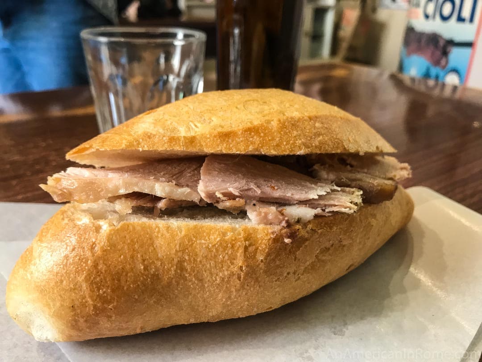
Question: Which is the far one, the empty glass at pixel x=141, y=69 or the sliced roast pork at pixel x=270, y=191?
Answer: empty glass

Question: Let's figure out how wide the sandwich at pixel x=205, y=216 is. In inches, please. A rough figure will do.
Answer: 4

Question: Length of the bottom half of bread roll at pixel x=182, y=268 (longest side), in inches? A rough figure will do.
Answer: 6

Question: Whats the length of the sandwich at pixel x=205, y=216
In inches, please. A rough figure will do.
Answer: 6

